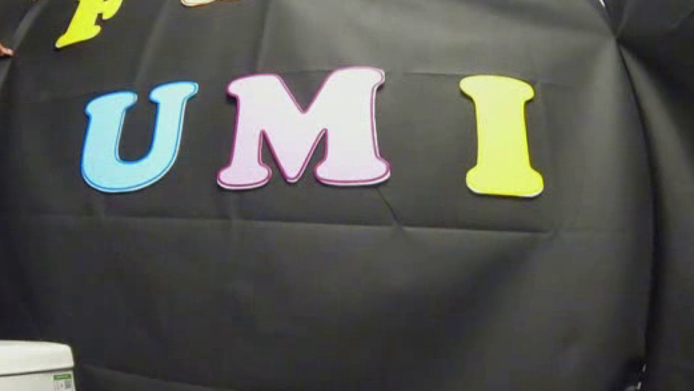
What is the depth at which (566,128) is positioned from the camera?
0.82m

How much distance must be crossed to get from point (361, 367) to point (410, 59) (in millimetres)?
751

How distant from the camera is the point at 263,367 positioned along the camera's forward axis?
0.72 metres

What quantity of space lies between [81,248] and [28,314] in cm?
26.5

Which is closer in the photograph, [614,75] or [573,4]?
[614,75]

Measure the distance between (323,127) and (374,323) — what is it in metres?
0.47

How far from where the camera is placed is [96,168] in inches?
37.31

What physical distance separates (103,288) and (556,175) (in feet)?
3.22

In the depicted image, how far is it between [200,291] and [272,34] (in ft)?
2.42

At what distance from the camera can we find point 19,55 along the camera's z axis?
3.862 feet

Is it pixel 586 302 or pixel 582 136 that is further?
pixel 582 136

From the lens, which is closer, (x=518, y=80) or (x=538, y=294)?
(x=538, y=294)

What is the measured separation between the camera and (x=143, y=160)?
0.94 m

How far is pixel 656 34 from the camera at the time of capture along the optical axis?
2.270ft

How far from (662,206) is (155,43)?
1.30m

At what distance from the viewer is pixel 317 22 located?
1.04m

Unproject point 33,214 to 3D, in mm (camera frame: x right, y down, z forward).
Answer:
(-803, 21, 919)

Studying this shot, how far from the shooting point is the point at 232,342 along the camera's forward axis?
75.0cm

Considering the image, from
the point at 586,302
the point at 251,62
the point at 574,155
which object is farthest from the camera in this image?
the point at 251,62

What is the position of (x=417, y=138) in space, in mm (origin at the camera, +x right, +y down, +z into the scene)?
(141, -135, 867)

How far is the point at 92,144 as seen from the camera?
97.7cm

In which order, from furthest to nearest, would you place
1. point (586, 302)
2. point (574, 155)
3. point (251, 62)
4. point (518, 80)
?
point (251, 62), point (518, 80), point (574, 155), point (586, 302)

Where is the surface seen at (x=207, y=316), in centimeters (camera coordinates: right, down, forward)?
(-26.9, 26.1, 77.5)
